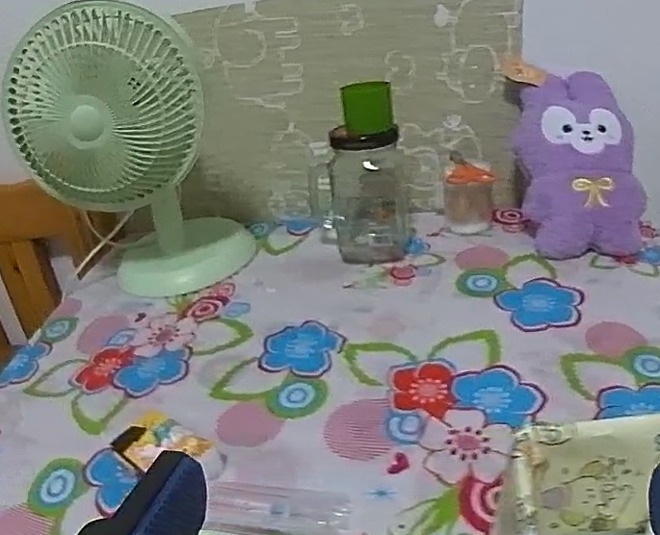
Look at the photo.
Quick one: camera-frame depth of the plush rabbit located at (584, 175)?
Around 566 mm.
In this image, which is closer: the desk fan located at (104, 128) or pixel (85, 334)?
The desk fan located at (104, 128).
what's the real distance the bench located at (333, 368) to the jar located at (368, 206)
Around 192 mm.
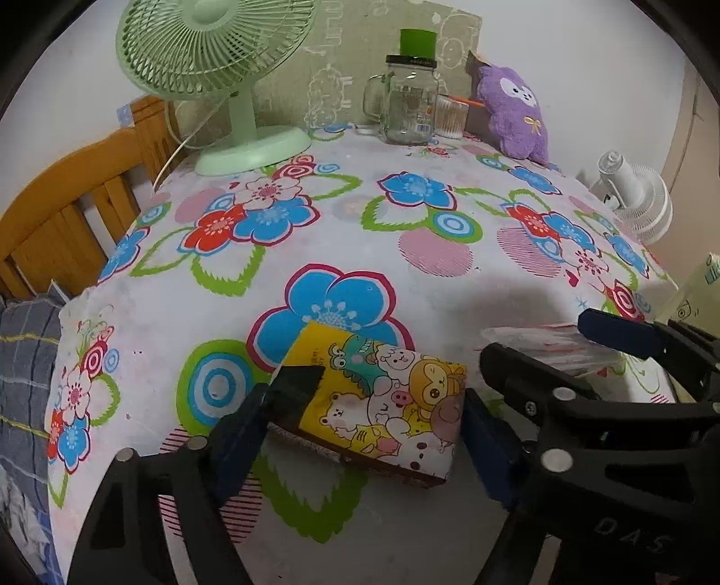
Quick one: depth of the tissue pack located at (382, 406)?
Around 95 mm.
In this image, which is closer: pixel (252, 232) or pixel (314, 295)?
Pixel (314, 295).
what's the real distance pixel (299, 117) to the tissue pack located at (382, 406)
Around 492 mm.
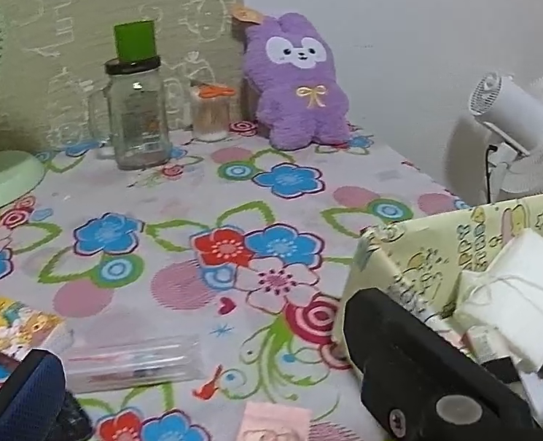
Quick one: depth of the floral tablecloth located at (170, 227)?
Around 438 mm.
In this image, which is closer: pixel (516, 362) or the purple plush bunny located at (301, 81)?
Pixel (516, 362).
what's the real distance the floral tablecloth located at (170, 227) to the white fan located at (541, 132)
Around 671 mm.
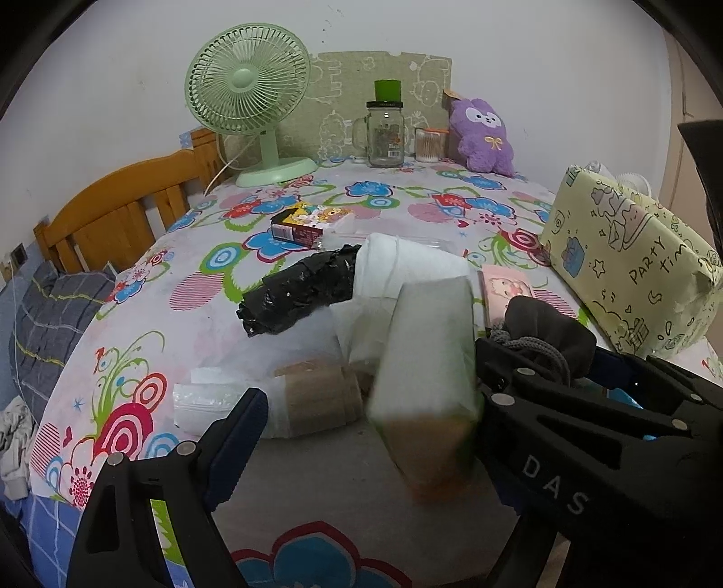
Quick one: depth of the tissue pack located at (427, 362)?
Around 80 mm.
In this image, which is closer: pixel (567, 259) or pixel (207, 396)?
Pixel (207, 396).
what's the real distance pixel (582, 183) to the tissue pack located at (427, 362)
Around 208 mm.
